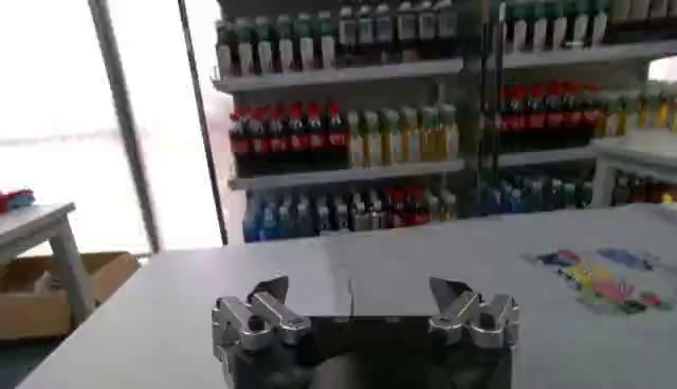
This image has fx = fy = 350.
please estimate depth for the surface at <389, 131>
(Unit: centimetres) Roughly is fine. approximately 129 cm
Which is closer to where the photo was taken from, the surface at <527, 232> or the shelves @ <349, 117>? the surface at <527, 232>
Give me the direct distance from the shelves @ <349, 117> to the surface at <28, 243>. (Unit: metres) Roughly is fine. approximately 0.99 m
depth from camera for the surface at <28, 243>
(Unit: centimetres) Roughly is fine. approximately 82 cm
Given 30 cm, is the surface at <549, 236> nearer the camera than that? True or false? false
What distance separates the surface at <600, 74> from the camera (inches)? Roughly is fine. approximately 63 in
